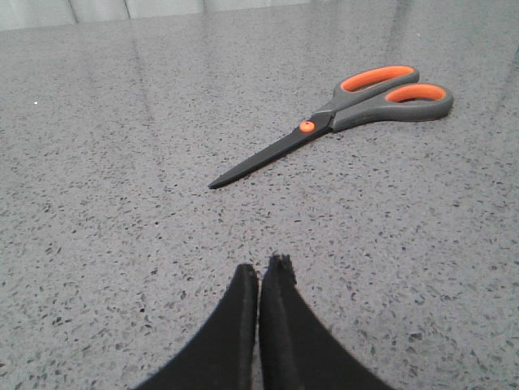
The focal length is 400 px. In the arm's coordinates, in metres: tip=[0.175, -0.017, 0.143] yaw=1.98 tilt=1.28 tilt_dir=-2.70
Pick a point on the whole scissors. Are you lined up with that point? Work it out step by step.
Whole scissors: pixel (381, 93)
Going straight down, the gripper lands at: (264, 360)
Error right in the image ≈ 0.085 m
Error up in the image ≈ 0.194 m
Image right, in the arm's axes = (cos(yaw), sin(yaw)) = (cos(1.98), sin(1.98)) = (-0.398, 0.917)
Image up, in the arm's axes = (-sin(yaw), cos(yaw)) = (-0.917, -0.398)
Move = error right * image right + error up * image up = 0.085 * (-0.398, 0.917) + 0.194 * (-0.917, -0.398) = (-0.212, 0.001) m
New position = tip + move = (0.175, -0.017) + (-0.212, 0.001) = (-0.037, -0.016) m
Distance to move = sqrt((-0.212)^2 + 0.001^2) = 0.212 m
Lined up (within 0.02 m)? 0.212 >= 0.02, so no
